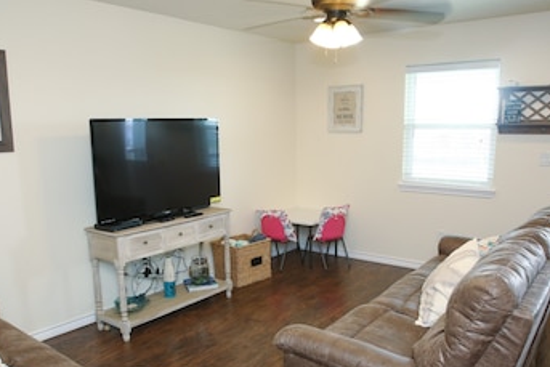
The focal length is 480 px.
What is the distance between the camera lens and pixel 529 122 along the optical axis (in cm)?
423

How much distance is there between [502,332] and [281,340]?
0.92 meters

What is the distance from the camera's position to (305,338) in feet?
6.81

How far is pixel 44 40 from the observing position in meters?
3.30

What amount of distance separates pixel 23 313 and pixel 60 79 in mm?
1666

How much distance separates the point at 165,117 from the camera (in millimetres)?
4122

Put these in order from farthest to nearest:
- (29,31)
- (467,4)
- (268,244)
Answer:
(268,244)
(467,4)
(29,31)

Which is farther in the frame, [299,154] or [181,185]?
[299,154]

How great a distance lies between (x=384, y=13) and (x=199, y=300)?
105 inches

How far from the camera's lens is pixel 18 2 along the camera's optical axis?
3153mm

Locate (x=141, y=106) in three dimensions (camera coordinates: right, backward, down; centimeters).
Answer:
(-109, -395, -62)

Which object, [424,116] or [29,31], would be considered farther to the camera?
[424,116]

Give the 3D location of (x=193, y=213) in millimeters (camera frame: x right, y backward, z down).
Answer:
(-690, -3996, 262)

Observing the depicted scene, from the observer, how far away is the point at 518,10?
161 inches

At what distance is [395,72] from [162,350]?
349cm

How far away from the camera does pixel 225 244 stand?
4249 mm

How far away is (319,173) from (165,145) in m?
2.36

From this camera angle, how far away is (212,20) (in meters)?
4.27

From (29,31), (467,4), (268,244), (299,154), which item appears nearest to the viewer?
(29,31)

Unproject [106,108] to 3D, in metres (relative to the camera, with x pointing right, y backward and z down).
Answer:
(-1.30, -3.70, -0.57)

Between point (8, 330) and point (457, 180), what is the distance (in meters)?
4.05

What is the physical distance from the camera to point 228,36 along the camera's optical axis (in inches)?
185

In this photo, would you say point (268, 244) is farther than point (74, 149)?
Yes
